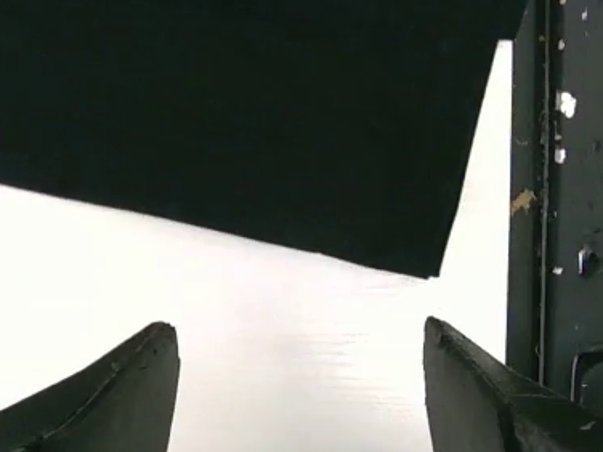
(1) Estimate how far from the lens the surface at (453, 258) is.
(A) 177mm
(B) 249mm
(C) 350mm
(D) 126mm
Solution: (B) 249mm
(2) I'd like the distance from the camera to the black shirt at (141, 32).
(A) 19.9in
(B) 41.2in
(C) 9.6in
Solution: (C) 9.6in
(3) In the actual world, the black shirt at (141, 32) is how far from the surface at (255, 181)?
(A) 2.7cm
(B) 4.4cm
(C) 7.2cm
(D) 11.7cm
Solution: (C) 7.2cm
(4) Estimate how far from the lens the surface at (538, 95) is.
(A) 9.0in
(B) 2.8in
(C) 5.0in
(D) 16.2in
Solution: (A) 9.0in
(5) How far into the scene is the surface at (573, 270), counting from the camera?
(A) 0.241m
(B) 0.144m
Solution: (A) 0.241m
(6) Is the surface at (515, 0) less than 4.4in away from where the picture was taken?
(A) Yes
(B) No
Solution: (B) No
